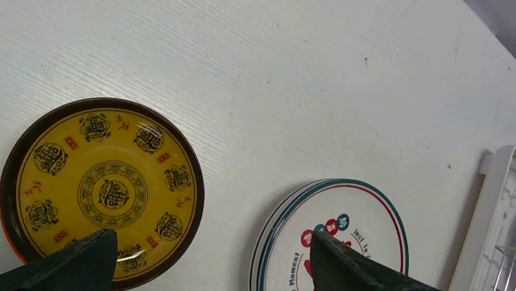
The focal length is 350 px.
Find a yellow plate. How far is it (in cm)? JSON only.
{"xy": [101, 163], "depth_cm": 27.5}
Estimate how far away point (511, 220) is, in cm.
53.9
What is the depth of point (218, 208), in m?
0.339
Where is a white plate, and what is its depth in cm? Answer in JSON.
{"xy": [347, 208], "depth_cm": 37.4}
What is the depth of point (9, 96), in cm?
26.1
